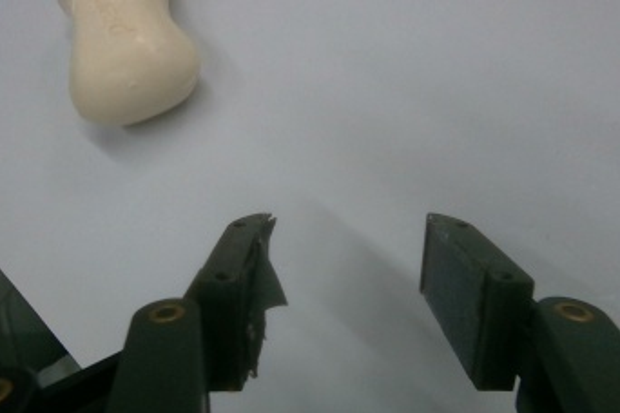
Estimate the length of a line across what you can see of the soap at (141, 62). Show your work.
True size ≈ 4.6 cm
Opposite edges: (71, 62), (198, 62)
Apparent size = 198 − 71 = 127 px
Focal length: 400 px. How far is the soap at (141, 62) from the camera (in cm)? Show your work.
Distance = focal length × true size ÷ apparent size = 400 × 4.6 ÷ 127 = 14.5 cm
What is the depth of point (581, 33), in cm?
16.1
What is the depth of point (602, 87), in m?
0.151
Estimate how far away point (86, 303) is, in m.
0.140
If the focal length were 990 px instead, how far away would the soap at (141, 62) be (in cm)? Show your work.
Distance = focal length × true size ÷ apparent size = 990 × 4.6 ÷ 127 = 35.9 cm
